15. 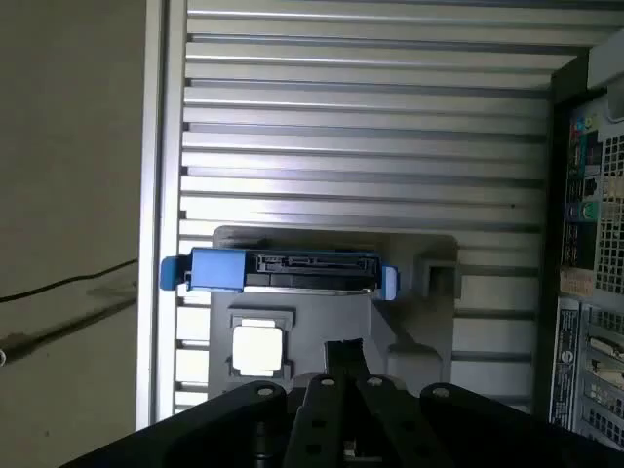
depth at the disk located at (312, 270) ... 19.5 centimetres
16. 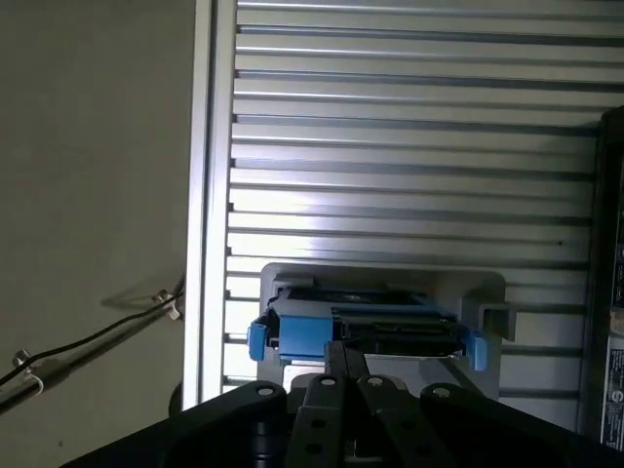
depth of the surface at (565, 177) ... 34.4 centimetres
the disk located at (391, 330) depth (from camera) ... 19.7 centimetres
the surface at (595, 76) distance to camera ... 34.0 centimetres
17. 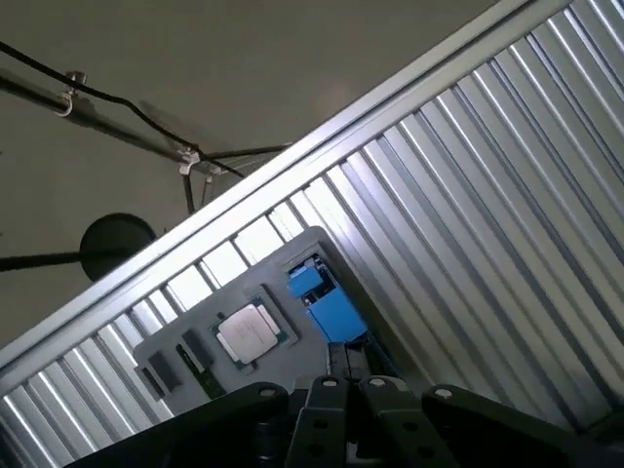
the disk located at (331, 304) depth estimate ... 19.1 centimetres
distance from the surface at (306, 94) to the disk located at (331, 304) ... 106.8 centimetres
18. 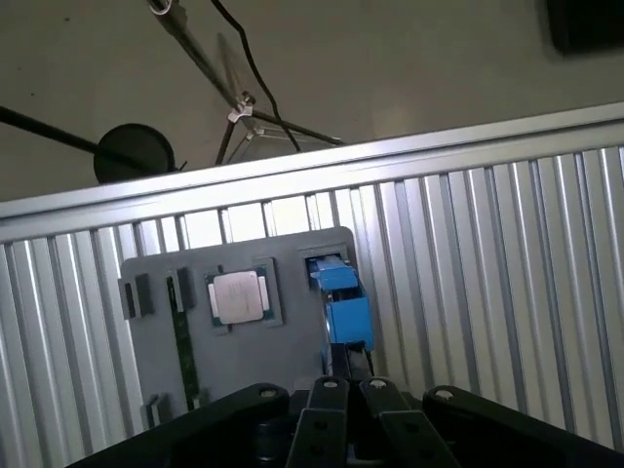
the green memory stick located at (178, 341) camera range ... 31.7 centimetres
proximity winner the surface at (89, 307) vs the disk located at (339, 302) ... The disk located at (339, 302)
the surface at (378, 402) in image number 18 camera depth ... 10.8 centimetres
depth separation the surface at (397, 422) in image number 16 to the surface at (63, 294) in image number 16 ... 107.6 centimetres
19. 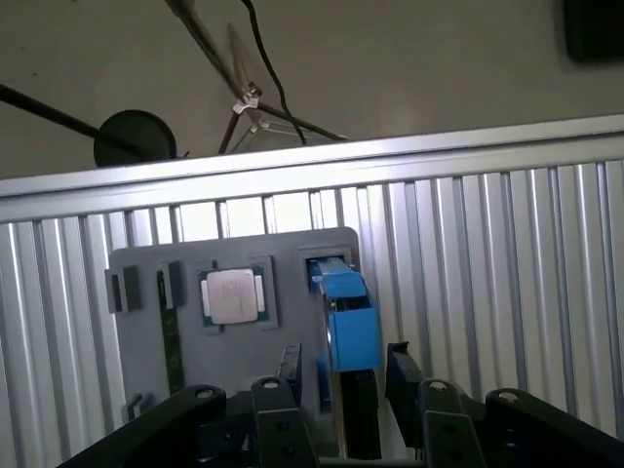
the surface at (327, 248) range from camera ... 30.8 centimetres
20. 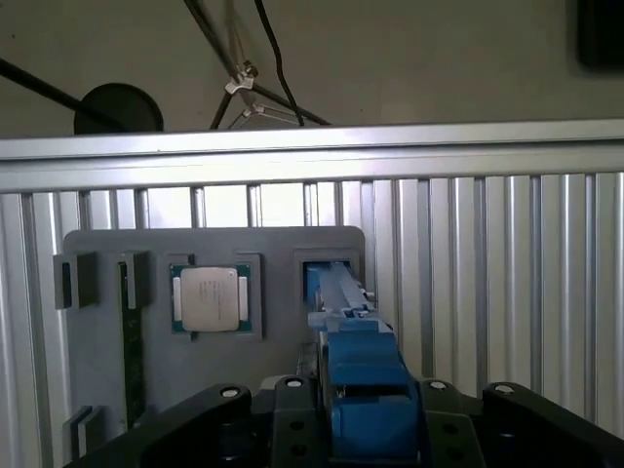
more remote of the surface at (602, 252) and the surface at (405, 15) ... The surface at (405, 15)
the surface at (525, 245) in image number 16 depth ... 34.5 centimetres
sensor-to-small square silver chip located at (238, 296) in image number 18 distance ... 32.4 centimetres
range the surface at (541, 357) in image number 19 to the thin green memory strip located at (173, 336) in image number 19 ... 30.6 centimetres
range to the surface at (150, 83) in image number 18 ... 113.9 centimetres
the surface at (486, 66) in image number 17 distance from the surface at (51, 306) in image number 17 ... 129.6 centimetres
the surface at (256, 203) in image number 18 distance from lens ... 34.3 centimetres
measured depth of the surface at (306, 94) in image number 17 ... 115.2 centimetres
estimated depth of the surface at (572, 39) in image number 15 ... 34.0 centimetres
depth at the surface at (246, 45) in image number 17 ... 115.2 centimetres
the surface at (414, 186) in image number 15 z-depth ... 34.5 centimetres
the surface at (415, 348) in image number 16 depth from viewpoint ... 19.4 centimetres
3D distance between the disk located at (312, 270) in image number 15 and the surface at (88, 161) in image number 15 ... 120.7 centimetres
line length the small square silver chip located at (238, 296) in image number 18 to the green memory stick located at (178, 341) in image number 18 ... 6.1 centimetres
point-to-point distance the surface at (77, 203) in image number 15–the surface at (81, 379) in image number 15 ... 53.7 centimetres
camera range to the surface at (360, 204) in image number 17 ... 34.7 centimetres
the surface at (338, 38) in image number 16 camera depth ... 34.4 centimetres
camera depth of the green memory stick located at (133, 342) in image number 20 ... 25.5 centimetres
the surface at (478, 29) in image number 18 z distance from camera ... 115.5 centimetres
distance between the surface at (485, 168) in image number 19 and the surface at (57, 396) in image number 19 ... 40.9 centimetres
